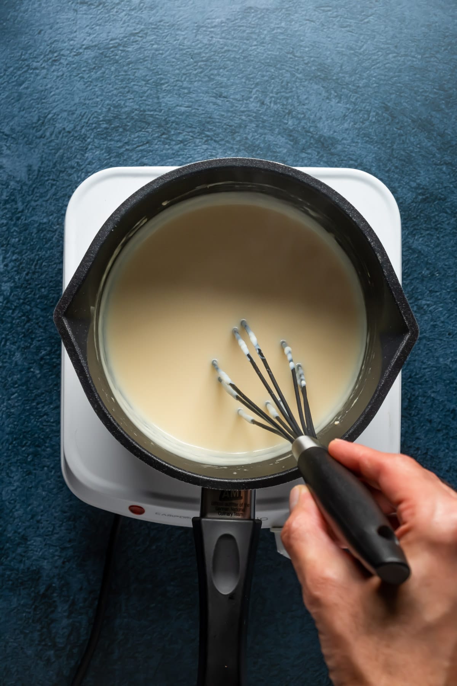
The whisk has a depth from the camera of 46 cm.
